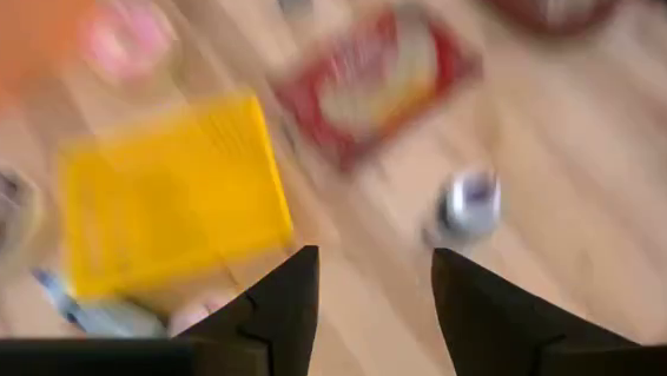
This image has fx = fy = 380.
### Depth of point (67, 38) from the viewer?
about 14.8 inches

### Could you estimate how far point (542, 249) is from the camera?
about 11.3 inches

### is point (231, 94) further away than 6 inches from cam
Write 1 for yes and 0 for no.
1

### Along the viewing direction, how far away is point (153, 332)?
about 10.2 inches

